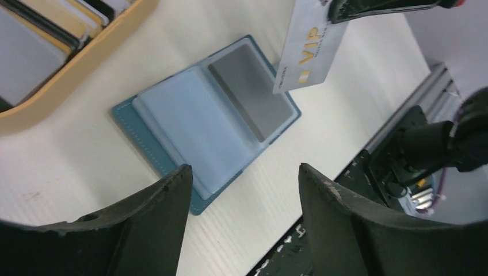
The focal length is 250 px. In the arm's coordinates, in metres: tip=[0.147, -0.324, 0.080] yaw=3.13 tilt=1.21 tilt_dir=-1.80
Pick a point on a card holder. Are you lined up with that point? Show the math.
Card holder: at (207, 118)
Going straight down, the gripper lands at: (207, 179)
Gap right in the image: about -0.003 m
Gap up in the image: about 0.051 m
Image right, in the arm's axes = (cos(yaw), sin(yaw)) = (cos(3.13), sin(3.13)) = (-1.000, 0.012)
Image up, in the arm's axes = (-sin(yaw), cos(yaw)) = (-0.012, -1.000)
Move = gap right * image right + gap up * image up = -0.003 * (-1.000, 0.012) + 0.051 * (-0.012, -1.000) = (0.002, -0.051) m
Goal = tip + move = (0.147, -0.324) + (0.002, -0.051) = (0.149, -0.375) m
Length of the move = sqrt(0.002^2 + (-0.051)^2) = 0.051 m
Lined up (within 0.02 m)? 0.051 >= 0.02, so no
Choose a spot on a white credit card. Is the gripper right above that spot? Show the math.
White credit card: at (314, 35)
Going straight down, the gripper lands at: (207, 179)
Gap right in the image: about 0.038 m
Gap up in the image: about 0.089 m
Image right, in the arm's axes = (cos(yaw), sin(yaw)) = (cos(3.13), sin(3.13)) = (-1.000, 0.012)
Image up, in the arm's axes = (-sin(yaw), cos(yaw)) = (-0.012, -1.000)
Move = gap right * image right + gap up * image up = 0.038 * (-1.000, 0.012) + 0.089 * (-0.012, -1.000) = (-0.039, -0.089) m
Goal = tip + move = (0.147, -0.324) + (-0.039, -0.089) = (0.108, -0.413) m
Length of the move = sqrt((-0.039)^2 + (-0.089)^2) = 0.097 m
Lined up (within 0.02 m)? 0.097 >= 0.02, so no
